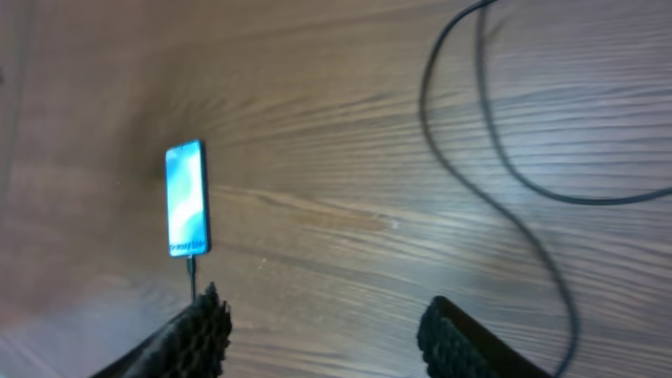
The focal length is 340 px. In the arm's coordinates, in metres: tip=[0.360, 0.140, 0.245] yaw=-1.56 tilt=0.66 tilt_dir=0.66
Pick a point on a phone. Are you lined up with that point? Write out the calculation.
Phone: at (185, 155)
Going straight down, the gripper lands at: (447, 244)
Offset right in the picture ≈ -0.354 m
Offset up in the picture ≈ 0.110 m
Picture right, in the arm's axes = (cos(yaw), sin(yaw)) = (cos(-1.56), sin(-1.56)) = (0.011, -1.000)
Picture up, in the arm's axes = (-sin(yaw), cos(yaw)) = (1.000, 0.011)
Move = offset right × picture right + offset up × picture up = -0.354 × (0.011, -1.000) + 0.110 × (1.000, 0.011) = (0.106, 0.355) m
Target = tip + move = (0.360, 0.140) + (0.106, 0.355) = (0.466, 0.495) m
Length of the move = √(0.106² + 0.355²) = 0.370 m
Lined up (within 0.02 m)? 0.370 ≥ 0.02, so no
